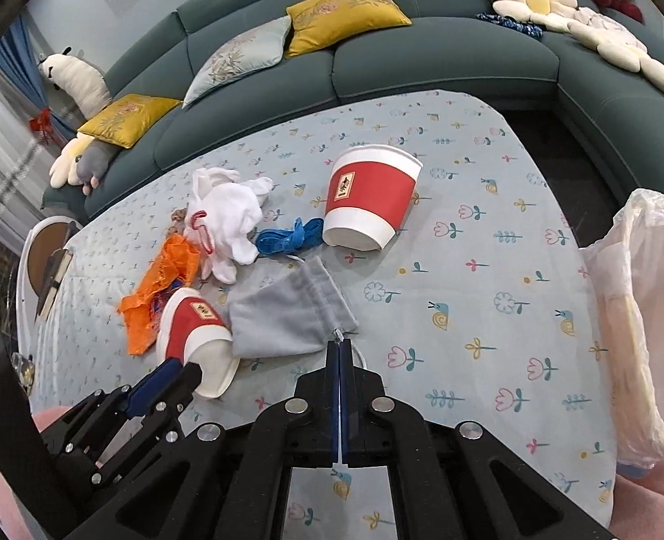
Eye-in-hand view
(1) Could you estimate how far the spot at column 129, row 301 is from the camera? Round it.
Solution: 27 cm
(2) Could you estimate how far the spot at column 144, row 152 is from the camera? Round it.
Solution: 87 cm
(3) Could you estimate how far the spot at column 106, row 362 is from the camera? Round it.
Solution: 28 cm
(4) Could you estimate how far the spot at column 365, row 151 is from the camera? Round it.
Solution: 23 cm
